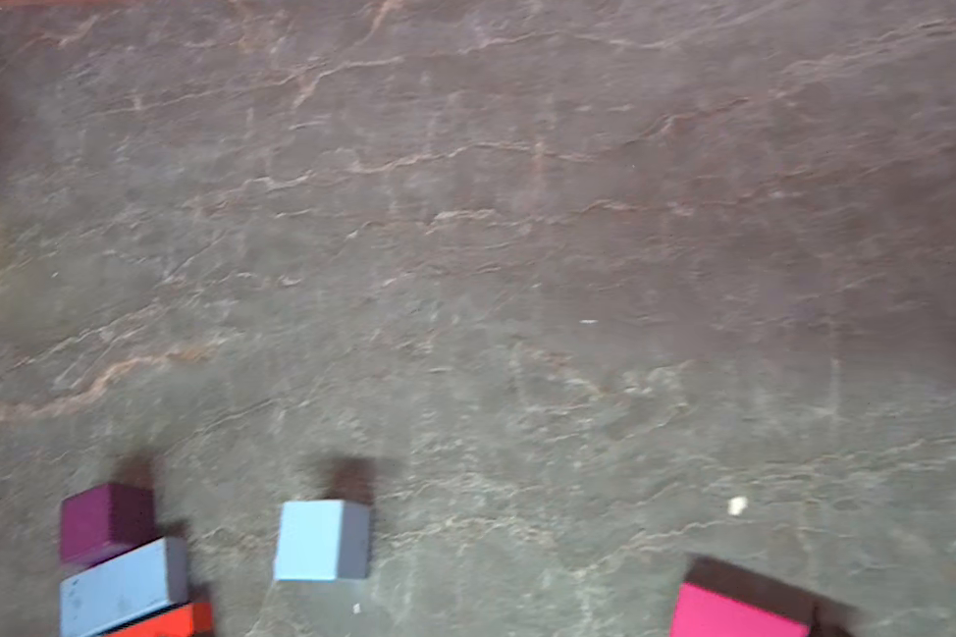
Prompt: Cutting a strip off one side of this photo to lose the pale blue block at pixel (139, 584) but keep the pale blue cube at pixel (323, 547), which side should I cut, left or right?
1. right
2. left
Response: 2. left

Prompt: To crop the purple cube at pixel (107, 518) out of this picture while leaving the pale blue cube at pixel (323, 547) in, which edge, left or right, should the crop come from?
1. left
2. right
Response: 1. left

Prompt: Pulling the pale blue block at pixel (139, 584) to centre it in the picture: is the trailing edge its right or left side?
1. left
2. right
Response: 1. left

